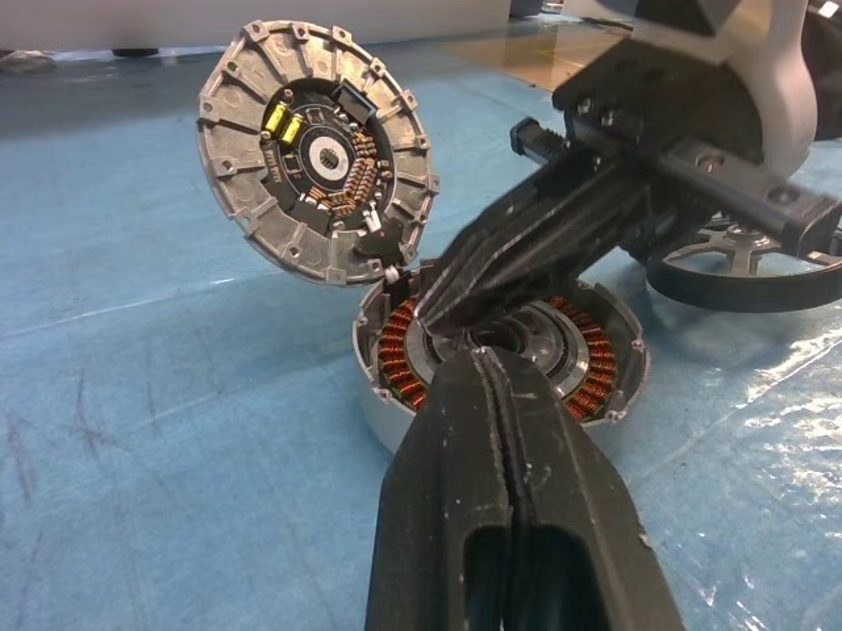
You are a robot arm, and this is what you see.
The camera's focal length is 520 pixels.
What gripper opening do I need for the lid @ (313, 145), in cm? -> It's about 8.8 cm across.
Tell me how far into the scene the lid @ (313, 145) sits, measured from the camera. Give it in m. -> The lid @ (313, 145) sits about 0.176 m away.
